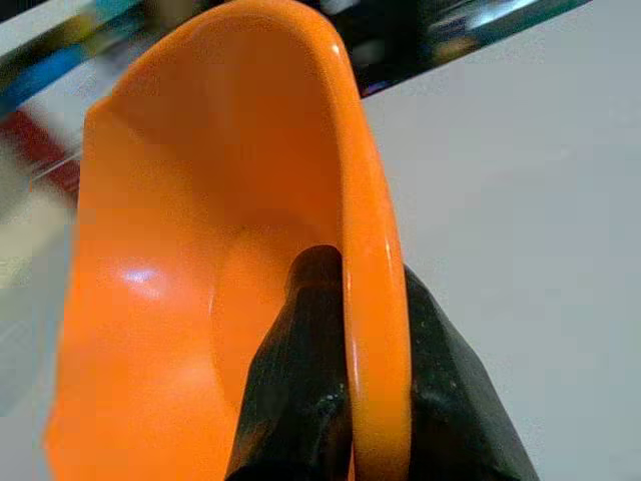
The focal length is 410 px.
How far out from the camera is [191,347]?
17.3 cm

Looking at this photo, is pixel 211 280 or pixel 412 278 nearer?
pixel 412 278

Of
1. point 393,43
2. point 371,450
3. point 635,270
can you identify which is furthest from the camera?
point 393,43

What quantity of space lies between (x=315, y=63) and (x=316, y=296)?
4.0cm

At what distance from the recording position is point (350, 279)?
5.9 cm

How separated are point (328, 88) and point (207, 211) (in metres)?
0.11

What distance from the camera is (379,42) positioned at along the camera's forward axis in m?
0.83

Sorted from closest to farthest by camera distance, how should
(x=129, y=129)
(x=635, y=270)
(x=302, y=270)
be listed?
(x=302, y=270) → (x=129, y=129) → (x=635, y=270)

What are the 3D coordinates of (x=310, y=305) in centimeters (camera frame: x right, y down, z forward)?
(-0.2, 1.2, 6.9)

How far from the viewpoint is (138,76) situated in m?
0.12

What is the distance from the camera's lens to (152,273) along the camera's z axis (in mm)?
175

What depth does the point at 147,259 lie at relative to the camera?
0.569 feet

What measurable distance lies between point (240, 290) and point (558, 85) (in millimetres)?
334

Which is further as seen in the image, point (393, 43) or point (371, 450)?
point (393, 43)

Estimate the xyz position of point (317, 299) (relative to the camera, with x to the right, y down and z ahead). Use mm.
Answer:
(0, 11, 70)

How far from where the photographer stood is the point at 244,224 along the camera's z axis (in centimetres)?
15.7

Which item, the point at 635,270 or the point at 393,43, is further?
the point at 393,43

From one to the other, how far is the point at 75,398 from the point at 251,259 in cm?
10.0

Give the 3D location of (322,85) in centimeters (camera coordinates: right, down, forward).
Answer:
(0.0, -2.5, 6.7)

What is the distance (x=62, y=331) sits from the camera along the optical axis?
173mm

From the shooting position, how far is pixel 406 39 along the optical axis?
32.89 inches

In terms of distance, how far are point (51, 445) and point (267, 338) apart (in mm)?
156

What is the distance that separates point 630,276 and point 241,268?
0.616 ft
